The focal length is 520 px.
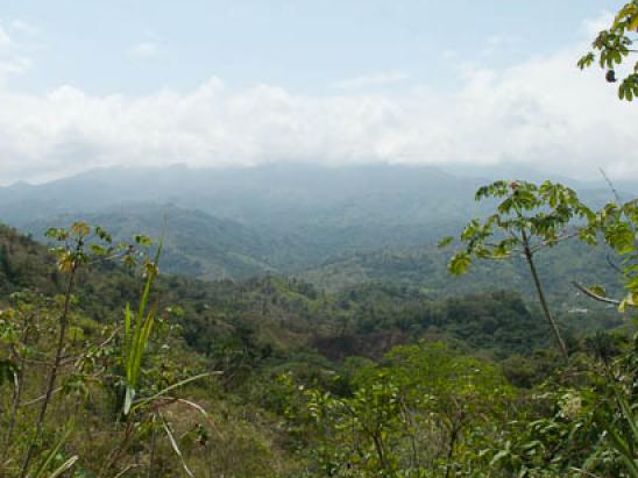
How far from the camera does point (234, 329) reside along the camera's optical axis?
4771cm

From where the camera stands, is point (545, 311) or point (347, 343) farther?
point (347, 343)

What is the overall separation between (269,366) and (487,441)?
37948 millimetres

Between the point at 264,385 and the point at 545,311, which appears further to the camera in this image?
the point at 264,385

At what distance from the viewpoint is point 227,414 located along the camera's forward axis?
1375 centimetres

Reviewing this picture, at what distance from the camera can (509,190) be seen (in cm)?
333

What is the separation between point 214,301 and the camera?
7775 cm

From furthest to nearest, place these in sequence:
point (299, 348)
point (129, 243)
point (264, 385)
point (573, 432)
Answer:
point (299, 348)
point (264, 385)
point (129, 243)
point (573, 432)

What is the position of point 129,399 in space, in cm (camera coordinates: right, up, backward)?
(-47, -40, -130)

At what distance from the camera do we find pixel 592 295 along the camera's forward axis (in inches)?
121

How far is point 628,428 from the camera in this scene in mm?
2105

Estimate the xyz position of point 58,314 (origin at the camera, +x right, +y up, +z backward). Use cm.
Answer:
(-303, -89, -607)

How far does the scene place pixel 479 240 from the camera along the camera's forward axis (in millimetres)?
3266

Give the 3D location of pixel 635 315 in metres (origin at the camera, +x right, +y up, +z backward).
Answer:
(1.68, -0.41, -2.73)

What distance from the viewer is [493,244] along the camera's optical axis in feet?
11.0

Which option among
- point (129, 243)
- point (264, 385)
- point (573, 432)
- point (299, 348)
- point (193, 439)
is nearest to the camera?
point (573, 432)

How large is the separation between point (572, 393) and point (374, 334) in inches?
2698

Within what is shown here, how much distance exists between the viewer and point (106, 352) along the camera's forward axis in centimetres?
332

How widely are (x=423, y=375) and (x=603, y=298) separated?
1.55 m

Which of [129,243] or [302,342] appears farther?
[302,342]

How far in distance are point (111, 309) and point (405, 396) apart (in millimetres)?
36308

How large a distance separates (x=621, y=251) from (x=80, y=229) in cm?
316

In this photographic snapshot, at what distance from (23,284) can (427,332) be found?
5093 cm
